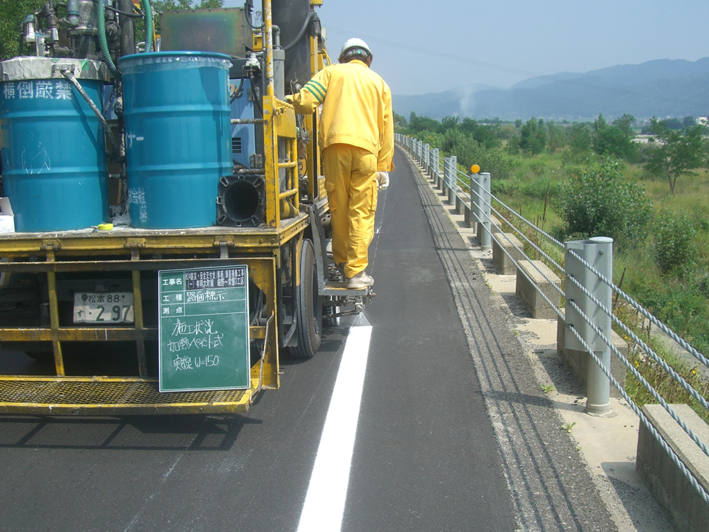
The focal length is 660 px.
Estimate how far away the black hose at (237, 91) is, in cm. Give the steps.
Endpoints: (242, 76), (231, 103)
True size ~ 23.3 cm
Apparent size = sqrt((242 - 231)**2 + (103 - 76)**2) = 29 px
Distance from the camera = focal length * true size / apparent size = 660 * 23.3 / 29 = 530.3 cm
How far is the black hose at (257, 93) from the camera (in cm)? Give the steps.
Endpoints: (253, 76), (260, 114)
True size ~ 29.3 cm
Apparent size = sqrt((260 - 253)**2 + (114 - 76)**2) = 39 px
Distance from the camera = focal length * true size / apparent size = 660 * 29.3 / 39 = 495.8 cm
